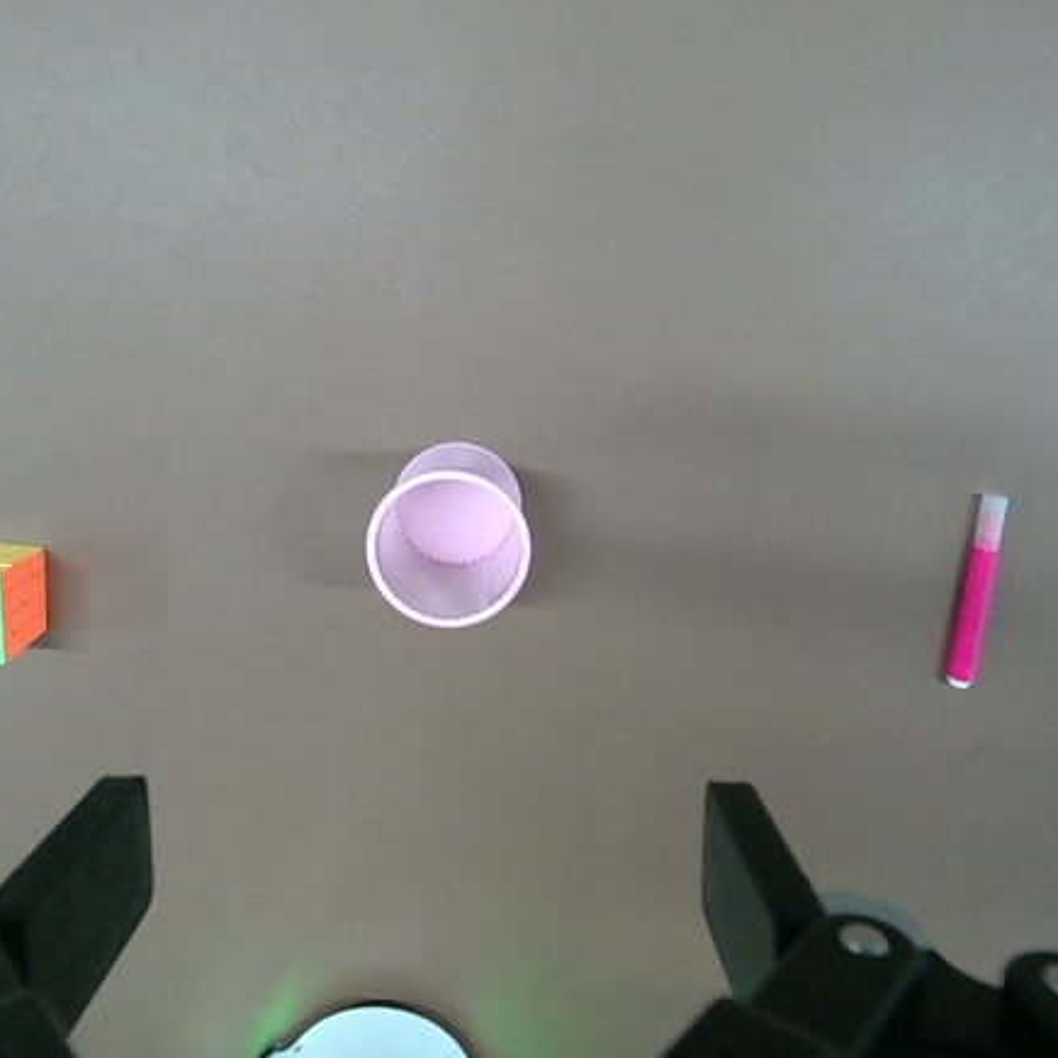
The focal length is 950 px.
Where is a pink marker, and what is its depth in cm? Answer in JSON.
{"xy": [974, 592], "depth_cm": 61.5}
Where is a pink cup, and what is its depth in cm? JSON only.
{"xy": [451, 538], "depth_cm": 61.2}
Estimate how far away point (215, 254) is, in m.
0.582
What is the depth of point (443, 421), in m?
0.603
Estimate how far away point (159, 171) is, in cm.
57.1
